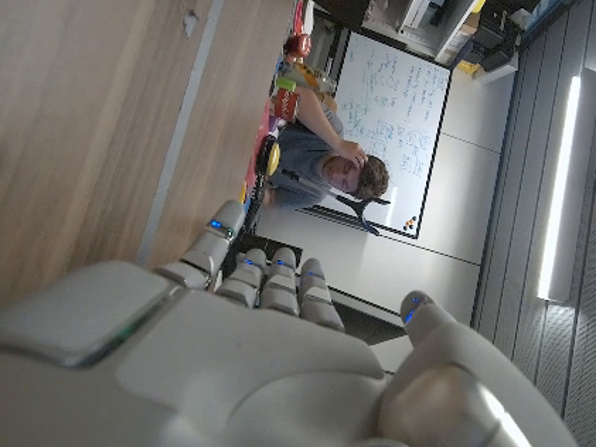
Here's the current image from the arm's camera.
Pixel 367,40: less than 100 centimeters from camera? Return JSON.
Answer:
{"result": false}
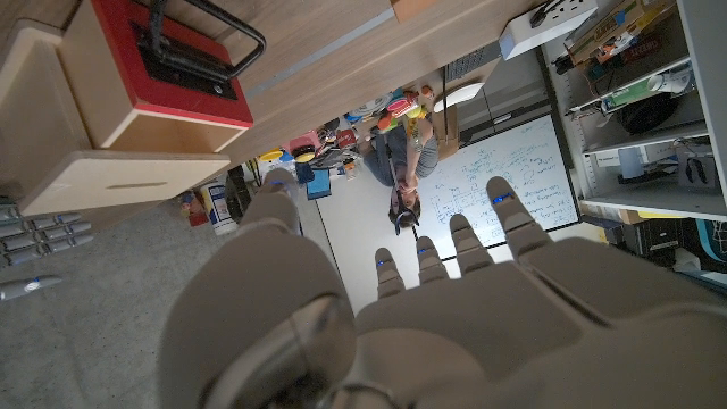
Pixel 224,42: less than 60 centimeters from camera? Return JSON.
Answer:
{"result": true}
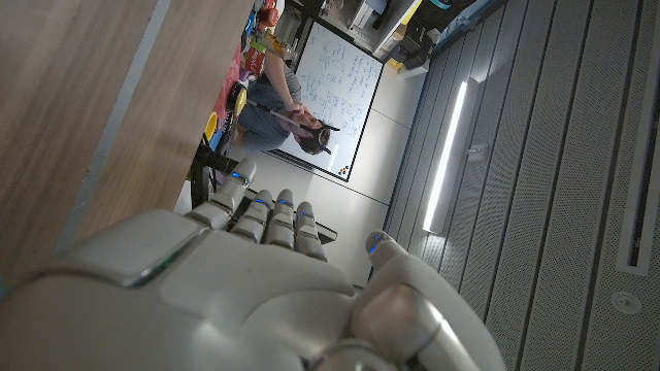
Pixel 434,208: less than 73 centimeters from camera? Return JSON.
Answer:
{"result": false}
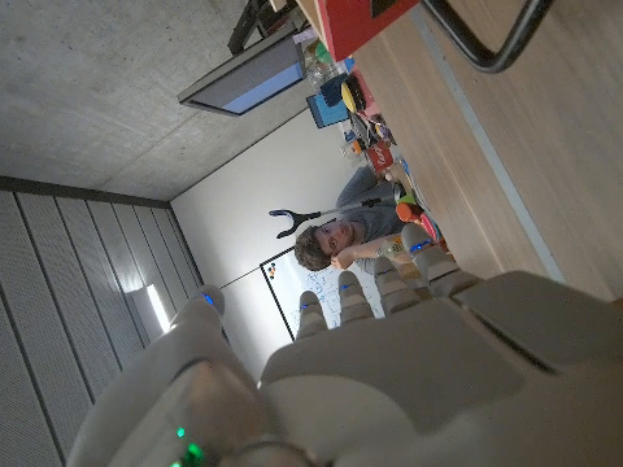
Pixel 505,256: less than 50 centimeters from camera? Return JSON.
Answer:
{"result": true}
